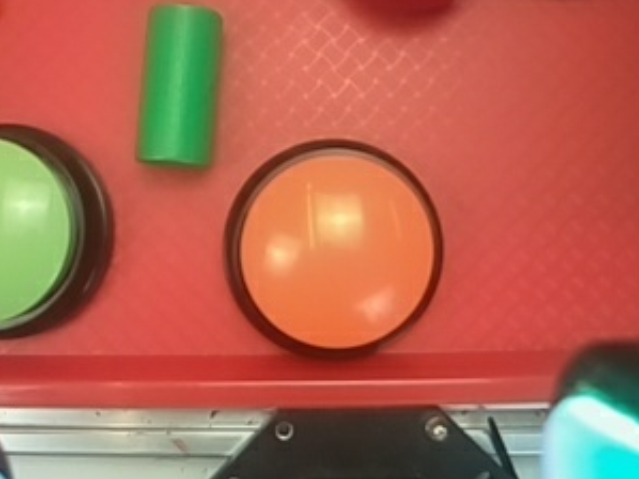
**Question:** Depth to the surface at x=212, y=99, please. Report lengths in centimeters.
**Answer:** 27.9cm.

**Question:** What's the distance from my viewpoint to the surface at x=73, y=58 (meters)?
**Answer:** 0.291m.

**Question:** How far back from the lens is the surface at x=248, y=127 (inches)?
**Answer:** 11.6in.

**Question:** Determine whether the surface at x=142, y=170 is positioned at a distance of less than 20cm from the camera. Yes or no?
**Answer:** No.

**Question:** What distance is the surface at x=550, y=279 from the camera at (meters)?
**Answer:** 0.298m.

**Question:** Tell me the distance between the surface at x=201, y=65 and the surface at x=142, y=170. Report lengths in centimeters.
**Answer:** 5.2cm.

